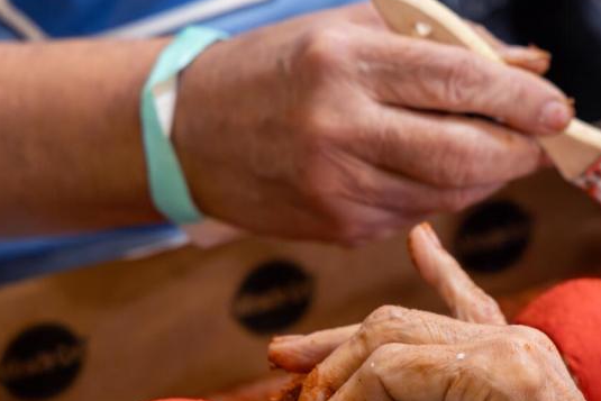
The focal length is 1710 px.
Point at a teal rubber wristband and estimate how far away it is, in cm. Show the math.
Pixel: (158, 139)
Edge pixels: (165, 216), (183, 29)
Size in the image = sqrt((183 - 165)**2 + (216 - 29)**2) = 188 px
True size ~ 6.9 cm
Distance from the camera = focal length * true size / size in the image = 1710 * 6.9 / 188 = 62.8 cm
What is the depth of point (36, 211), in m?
0.648
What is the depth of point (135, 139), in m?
0.625
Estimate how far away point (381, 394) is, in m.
0.489
